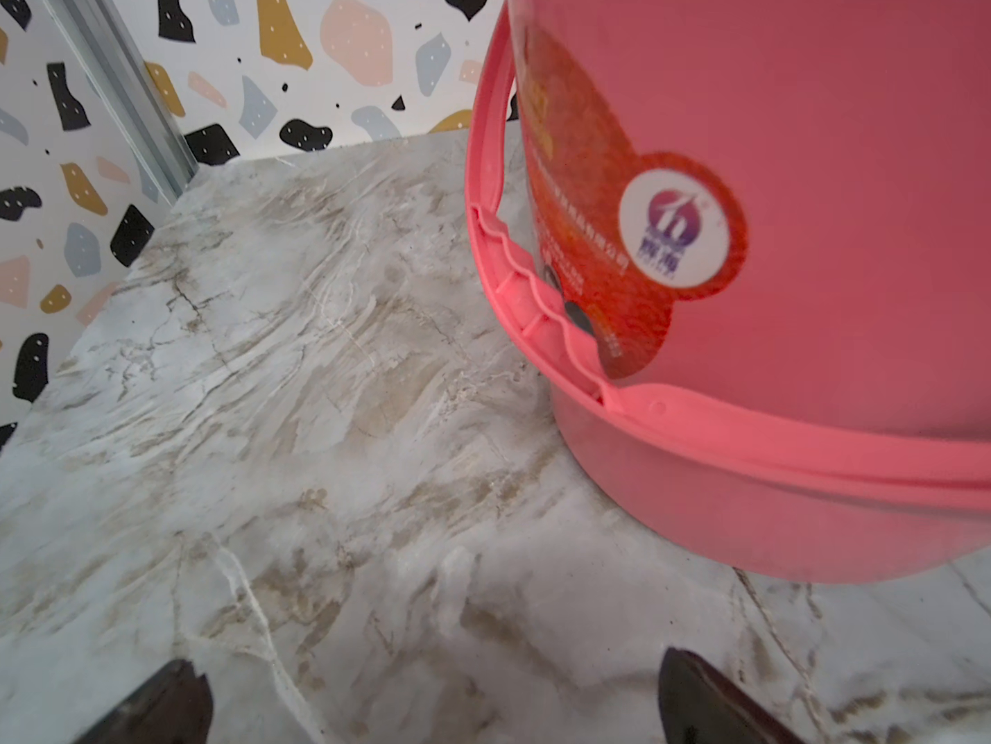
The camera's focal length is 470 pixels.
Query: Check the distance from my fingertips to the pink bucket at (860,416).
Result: around 3.6 in
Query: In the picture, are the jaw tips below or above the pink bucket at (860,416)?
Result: below
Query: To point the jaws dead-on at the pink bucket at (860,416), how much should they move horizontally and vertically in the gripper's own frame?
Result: 2.9 in to the right; 2.0 in up
